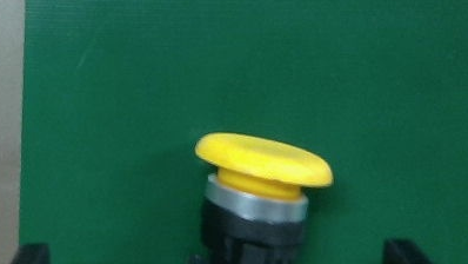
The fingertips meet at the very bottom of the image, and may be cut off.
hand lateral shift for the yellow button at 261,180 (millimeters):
right by 12
